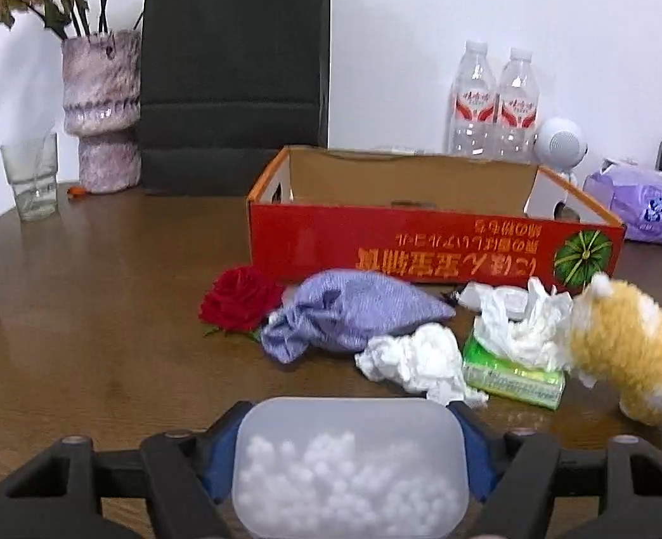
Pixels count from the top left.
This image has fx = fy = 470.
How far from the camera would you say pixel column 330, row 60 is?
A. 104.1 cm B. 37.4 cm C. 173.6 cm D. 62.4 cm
D
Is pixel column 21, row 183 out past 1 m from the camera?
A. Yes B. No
B
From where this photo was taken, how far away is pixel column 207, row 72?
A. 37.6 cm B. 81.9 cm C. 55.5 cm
C
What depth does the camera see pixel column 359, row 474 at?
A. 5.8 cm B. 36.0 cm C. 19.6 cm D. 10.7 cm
D
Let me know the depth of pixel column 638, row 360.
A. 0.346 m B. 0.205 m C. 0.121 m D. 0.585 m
B
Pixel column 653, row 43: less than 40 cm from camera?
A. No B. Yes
A
